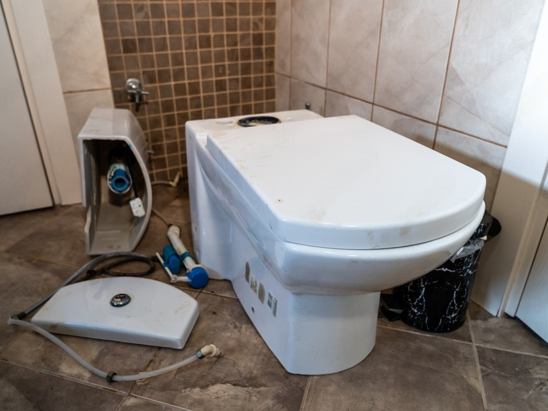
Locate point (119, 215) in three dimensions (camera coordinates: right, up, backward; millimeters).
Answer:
(-467, -32, -1333)

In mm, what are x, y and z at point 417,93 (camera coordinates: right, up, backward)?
(334, 261, -1032)

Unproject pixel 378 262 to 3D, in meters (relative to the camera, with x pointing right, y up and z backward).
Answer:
(0.14, -0.07, -0.58)

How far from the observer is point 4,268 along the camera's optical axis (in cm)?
115

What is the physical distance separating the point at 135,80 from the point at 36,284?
685 millimetres

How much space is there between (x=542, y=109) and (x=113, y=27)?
115 cm

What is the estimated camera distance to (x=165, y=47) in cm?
140

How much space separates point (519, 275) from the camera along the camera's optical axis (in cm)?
94

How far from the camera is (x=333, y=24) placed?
1.24 meters

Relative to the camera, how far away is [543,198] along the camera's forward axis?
855 mm

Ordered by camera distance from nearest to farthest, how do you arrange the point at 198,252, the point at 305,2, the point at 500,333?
the point at 500,333, the point at 198,252, the point at 305,2

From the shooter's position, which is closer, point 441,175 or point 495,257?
point 441,175

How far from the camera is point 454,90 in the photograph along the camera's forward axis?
0.94m

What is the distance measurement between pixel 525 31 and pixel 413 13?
268 millimetres

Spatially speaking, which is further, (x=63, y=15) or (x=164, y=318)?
(x=63, y=15)

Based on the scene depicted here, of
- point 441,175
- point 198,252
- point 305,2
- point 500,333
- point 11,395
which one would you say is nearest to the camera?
point 441,175

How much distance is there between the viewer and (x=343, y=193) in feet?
2.03

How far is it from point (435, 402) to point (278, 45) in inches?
47.9

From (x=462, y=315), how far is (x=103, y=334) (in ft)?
2.49

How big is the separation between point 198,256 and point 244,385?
405 mm

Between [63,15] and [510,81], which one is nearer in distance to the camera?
[510,81]

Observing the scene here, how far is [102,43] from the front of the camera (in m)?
1.32

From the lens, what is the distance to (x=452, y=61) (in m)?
0.93
